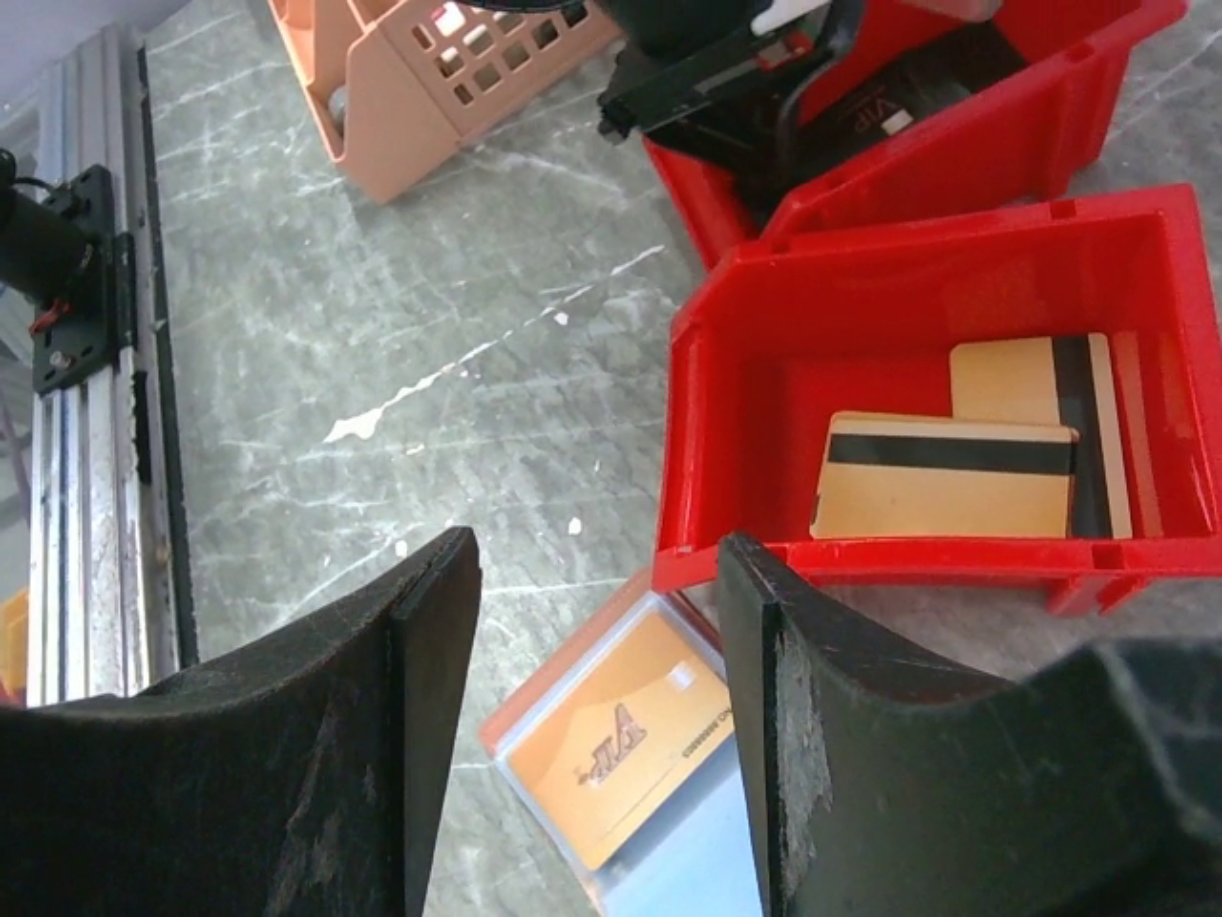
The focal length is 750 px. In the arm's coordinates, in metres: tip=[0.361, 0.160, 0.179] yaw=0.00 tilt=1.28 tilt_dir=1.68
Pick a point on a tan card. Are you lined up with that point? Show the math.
Tan card: at (902, 476)
Where the gripper would land if lowered vertically: (767, 644)
Offset right in the image ≈ 0.058 m
Offset up in the image ≈ 0.059 m
Image right, in the arm's axes = (cos(yaw), sin(yaw)) = (cos(0.00), sin(0.00)) = (1.000, 0.000)
Image up, in the arm's axes = (-sin(yaw), cos(yaw)) = (0.000, 1.000)
Move = offset right * image right + offset up * image up = 0.058 * (1.000, 0.000) + 0.059 * (0.000, 1.000) = (0.058, 0.059) m
Goal = tip + move = (0.361, 0.160) + (0.058, 0.059) = (0.419, 0.219) m
Length of the move = sqrt(0.058^2 + 0.059^2) = 0.083 m
Lined up (within 0.02 m)? 0.083 >= 0.02, so no
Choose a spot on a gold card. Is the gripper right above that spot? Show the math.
Gold card: at (642, 721)
Where the gripper would land if lowered vertically: (767, 644)
Offset right in the image ≈ -0.048 m
Offset up in the image ≈ -0.029 m
Image right, in the arm's axes = (cos(yaw), sin(yaw)) = (cos(0.00), sin(0.00)) = (1.000, 0.000)
Image up, in the arm's axes = (-sin(yaw), cos(yaw)) = (0.000, 1.000)
Move = offset right * image right + offset up * image up = -0.048 * (1.000, 0.000) + (-0.029) * (0.000, 1.000) = (-0.048, -0.029) m
Goal = tip + move = (0.361, 0.160) + (-0.048, -0.029) = (0.313, 0.131) m
Length of the move = sqrt((-0.048)^2 + (-0.029)^2) = 0.056 m
Lined up (within 0.02 m)? 0.056 >= 0.02, so no
